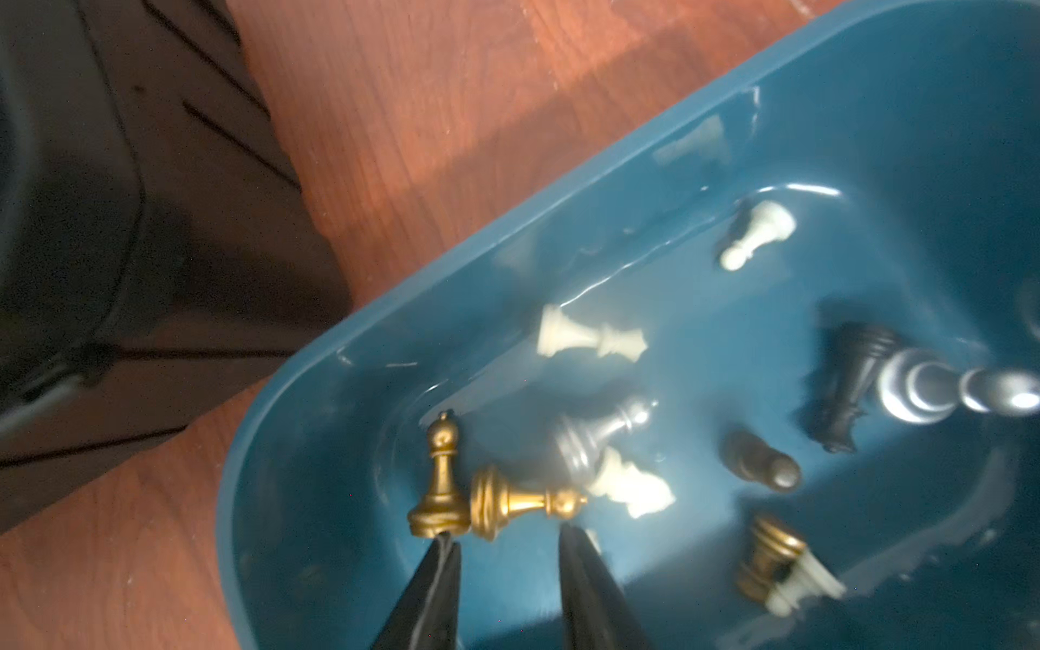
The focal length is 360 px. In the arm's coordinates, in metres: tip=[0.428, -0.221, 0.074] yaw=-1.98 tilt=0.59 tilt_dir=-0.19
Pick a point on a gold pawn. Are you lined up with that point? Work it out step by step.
Gold pawn: at (524, 502)
Spot straight below the gripper: (534, 474)
Offset right in the picture ≈ -0.003 m
Offset up in the picture ≈ -0.006 m
Picture right, in the arm's axes = (cos(yaw), sin(yaw)) = (cos(-1.98), sin(-1.98)) = (-0.398, -0.917)
Picture up, in the arm's axes = (-sin(yaw), cos(yaw)) = (0.917, -0.398)
Move = offset right × picture right + offset up × picture up = -0.003 × (-0.398, -0.917) + (-0.006) × (0.917, -0.398) = (-0.004, 0.005) m
Goal = tip + move = (0.428, -0.221) + (-0.004, 0.005) = (0.424, -0.216) m
Length of the move = √((-0.004)² + 0.005²) = 0.006 m
Lined up (within 0.02 m)? 0.006 < 0.02, so yes
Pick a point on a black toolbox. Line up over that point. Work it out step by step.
Black toolbox: at (85, 226)
Spot straight below the gripper: (534, 474)
Offset right in the picture ≈ -0.066 m
Offset up in the picture ≈ 0.063 m
Picture right, in the arm's axes = (cos(yaw), sin(yaw)) = (cos(-1.98), sin(-1.98)) = (-0.398, -0.917)
Picture up, in the arm's axes = (-sin(yaw), cos(yaw)) = (0.917, -0.398)
Move = offset right × picture right + offset up × picture up = -0.066 × (-0.398, -0.917) + 0.063 × (0.917, -0.398) = (0.084, 0.035) m
Goal = tip + move = (0.428, -0.221) + (0.084, 0.035) = (0.512, -0.186) m
Length of the move = √(0.084² + 0.035²) = 0.091 m
Lined up to begin with (within 0.02 m)? 0.091 ≥ 0.02, so no
